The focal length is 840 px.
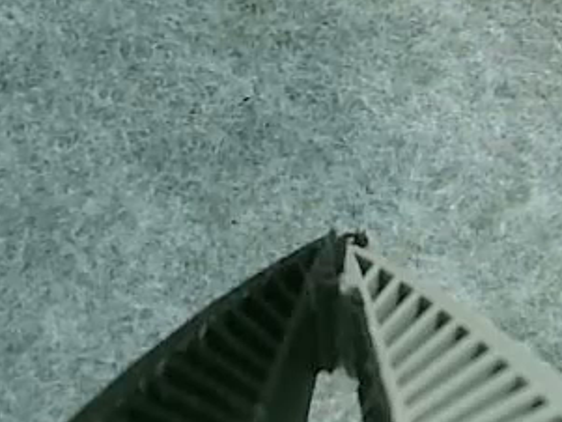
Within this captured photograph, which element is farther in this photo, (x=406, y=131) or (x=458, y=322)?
(x=406, y=131)

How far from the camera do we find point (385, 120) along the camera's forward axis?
0.18 meters

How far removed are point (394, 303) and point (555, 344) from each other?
0.07 m

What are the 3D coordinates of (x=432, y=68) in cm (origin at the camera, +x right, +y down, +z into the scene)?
(3.3, -3.1, 18.2)

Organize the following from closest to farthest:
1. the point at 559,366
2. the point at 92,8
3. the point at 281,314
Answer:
the point at 281,314
the point at 559,366
the point at 92,8

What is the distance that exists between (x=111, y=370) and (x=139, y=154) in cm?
4.5

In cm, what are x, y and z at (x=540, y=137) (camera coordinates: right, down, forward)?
(5.6, -1.6, 17.7)

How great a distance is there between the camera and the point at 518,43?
181mm

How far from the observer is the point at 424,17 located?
184 millimetres

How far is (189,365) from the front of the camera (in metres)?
0.10

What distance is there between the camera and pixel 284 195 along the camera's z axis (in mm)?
181

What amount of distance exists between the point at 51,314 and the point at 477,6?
112 mm

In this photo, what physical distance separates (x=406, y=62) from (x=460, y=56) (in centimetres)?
1.2

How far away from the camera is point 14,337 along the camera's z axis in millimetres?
181

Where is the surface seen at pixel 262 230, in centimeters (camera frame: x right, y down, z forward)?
(-0.4, 0.4, 18.0)

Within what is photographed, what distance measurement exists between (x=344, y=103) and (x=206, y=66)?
0.03m

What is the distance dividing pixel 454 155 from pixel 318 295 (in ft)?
0.23

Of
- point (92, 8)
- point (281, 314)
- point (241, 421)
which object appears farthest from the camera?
point (92, 8)

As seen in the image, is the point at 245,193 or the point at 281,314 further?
the point at 245,193

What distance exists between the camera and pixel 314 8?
7.35 inches

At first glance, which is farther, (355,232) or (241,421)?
(355,232)

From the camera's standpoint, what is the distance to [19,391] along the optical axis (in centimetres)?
17.9

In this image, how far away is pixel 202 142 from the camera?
18.4 centimetres
